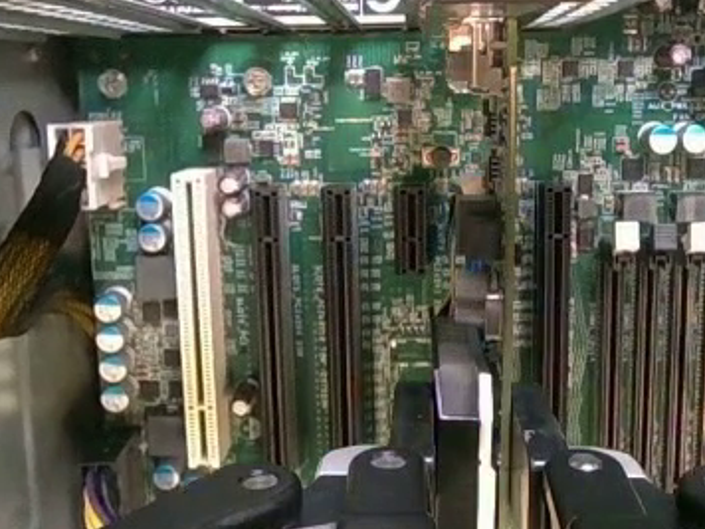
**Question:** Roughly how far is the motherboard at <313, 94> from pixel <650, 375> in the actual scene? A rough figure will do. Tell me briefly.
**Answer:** About 13cm.

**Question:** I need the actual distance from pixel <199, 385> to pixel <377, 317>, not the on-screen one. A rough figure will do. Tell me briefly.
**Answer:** Estimated: 5cm.

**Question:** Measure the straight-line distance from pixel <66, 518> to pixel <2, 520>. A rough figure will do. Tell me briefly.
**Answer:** 3cm or so.

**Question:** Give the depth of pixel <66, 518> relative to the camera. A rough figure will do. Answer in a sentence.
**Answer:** I'd estimate 24cm.

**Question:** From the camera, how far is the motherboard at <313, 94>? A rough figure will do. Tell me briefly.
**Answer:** Roughly 22cm from the viewpoint.

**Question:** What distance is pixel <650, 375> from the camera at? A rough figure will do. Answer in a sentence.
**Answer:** It's roughly 23cm from the lens.

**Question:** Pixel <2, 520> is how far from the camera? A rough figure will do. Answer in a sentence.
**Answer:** It's roughly 21cm from the lens.

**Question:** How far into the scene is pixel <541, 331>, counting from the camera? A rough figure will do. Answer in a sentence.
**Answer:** It's roughly 23cm from the lens.

